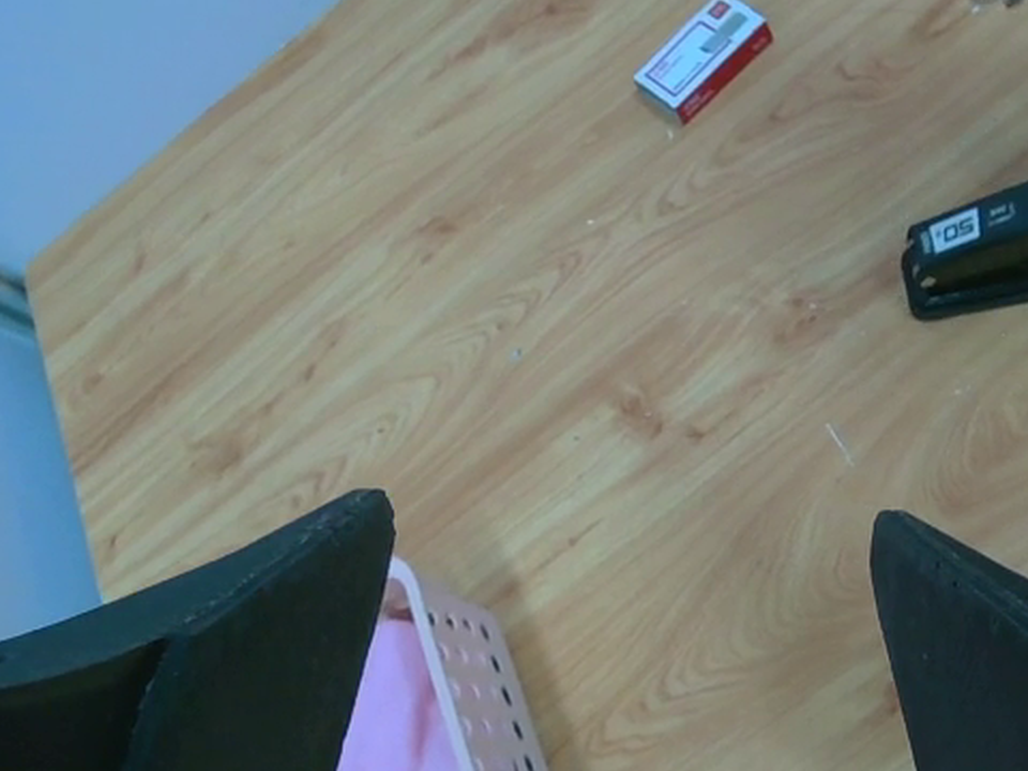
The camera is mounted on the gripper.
[request] What's the overall length of the small red-and-white box? In cm, please. Leave out the unit.
[reply] 7.2
[request] Looking at this photo, what's the depth of the pink perforated basket? In cm, please. Leave out the unit.
[reply] 32.4
